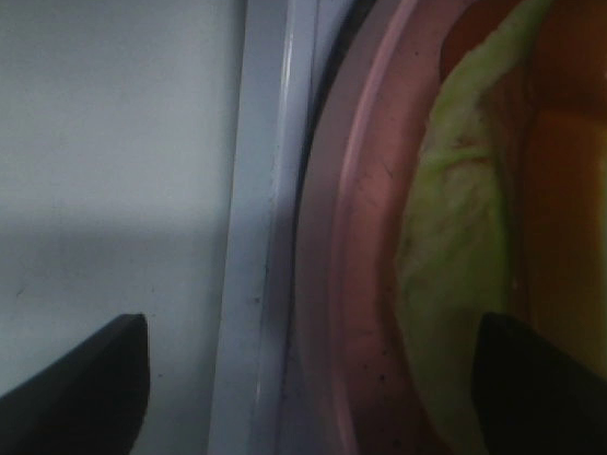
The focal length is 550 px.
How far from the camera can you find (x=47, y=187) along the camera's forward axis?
0.525 ft

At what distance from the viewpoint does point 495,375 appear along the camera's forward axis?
11.0 cm

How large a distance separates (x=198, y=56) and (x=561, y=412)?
0.471ft

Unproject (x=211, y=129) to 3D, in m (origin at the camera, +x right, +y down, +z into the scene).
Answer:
(-0.030, -0.032, 0.181)

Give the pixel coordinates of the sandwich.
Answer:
(478, 245)

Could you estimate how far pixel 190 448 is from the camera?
0.19m

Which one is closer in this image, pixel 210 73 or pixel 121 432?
pixel 121 432

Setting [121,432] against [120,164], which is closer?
[121,432]

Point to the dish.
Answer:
[363, 245]

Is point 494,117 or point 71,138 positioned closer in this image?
point 494,117

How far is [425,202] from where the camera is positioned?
0.13m

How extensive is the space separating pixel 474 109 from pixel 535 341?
57 millimetres

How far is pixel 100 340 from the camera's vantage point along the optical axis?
0.335 feet

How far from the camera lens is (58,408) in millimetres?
81

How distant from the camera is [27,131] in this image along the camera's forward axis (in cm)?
15.6

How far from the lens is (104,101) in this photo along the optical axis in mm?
164

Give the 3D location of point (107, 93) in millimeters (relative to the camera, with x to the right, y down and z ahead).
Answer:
(-58, -40, 165)

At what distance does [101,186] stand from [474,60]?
0.368 ft

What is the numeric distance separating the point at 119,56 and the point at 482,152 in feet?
0.36
